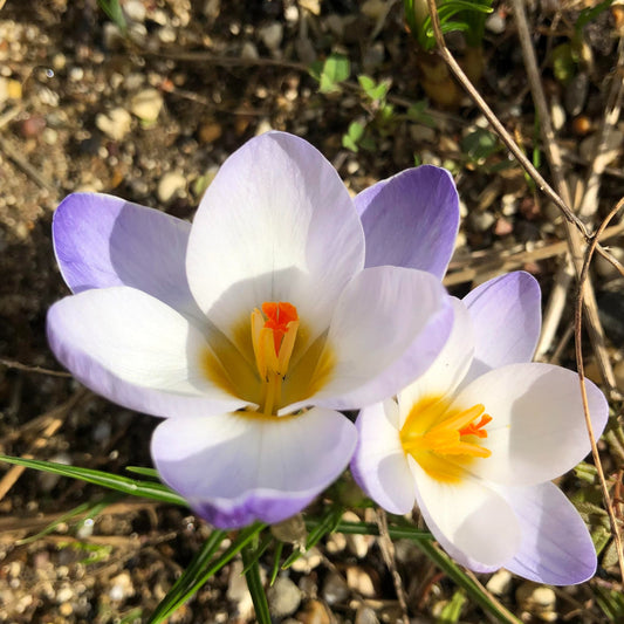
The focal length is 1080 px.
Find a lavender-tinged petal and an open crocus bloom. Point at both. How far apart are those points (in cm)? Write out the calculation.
Lavender-tinged petal: pixel (273, 235), depth ≈ 17.5 cm
Open crocus bloom: pixel (255, 319), depth ≈ 17.6 cm
Difference in the image plane ≈ 1.4 cm
Depth difference = 17.6 − 17.5 = 0.1 cm
Straight-line distance = √(difference in the image plane² + depth difference²) = √(1.4² + 0.1²) = 1.4 cm
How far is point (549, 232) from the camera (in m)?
0.250
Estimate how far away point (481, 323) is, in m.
0.183
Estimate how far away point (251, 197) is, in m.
0.172
